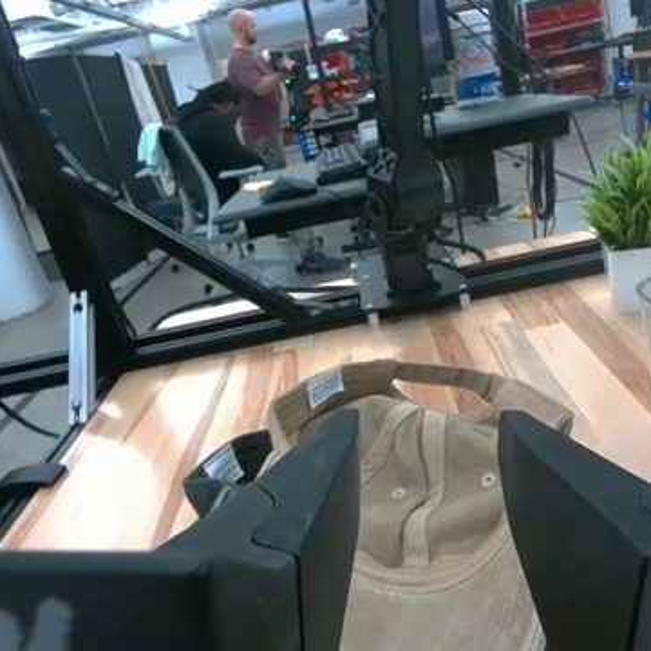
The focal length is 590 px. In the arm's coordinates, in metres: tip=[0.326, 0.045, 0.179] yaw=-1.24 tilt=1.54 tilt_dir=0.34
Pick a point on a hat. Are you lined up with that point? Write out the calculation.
Hat: pixel (438, 595)
Going straight down, the gripper lands: below the image
Offset right in the image ≈ -0.007 m
Offset up in the image ≈ 0.108 m
Image right, in the arm's axes = (cos(yaw), sin(yaw)) = (cos(-1.24), sin(-1.24)) = (0.325, -0.946)
Image up, in the arm's axes = (-sin(yaw), cos(yaw)) = (0.946, 0.325)
Move = offset right × image right + offset up × image up = -0.007 × (0.325, -0.946) + 0.108 × (0.946, 0.325) = (0.100, 0.042) m
New position = tip + move = (0.326, 0.045) + (0.100, 0.042) = (0.426, 0.087) m
Distance to move = √(0.100² + 0.042²) = 0.108 m
Lined up (within 0.02 m)? 0.108 ≥ 0.02, so no
